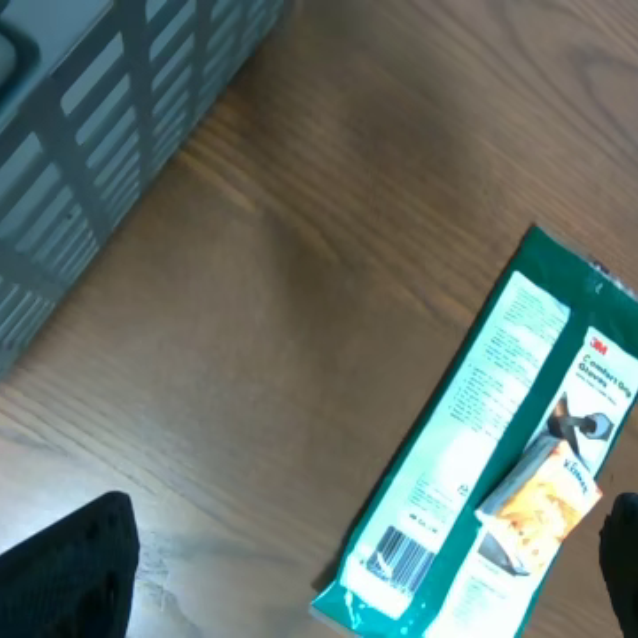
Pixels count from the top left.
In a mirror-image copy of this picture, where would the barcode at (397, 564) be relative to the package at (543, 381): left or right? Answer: Right
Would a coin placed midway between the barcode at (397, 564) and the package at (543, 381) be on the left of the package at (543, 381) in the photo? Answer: Yes
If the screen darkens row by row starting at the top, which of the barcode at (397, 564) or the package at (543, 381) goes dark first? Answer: The package
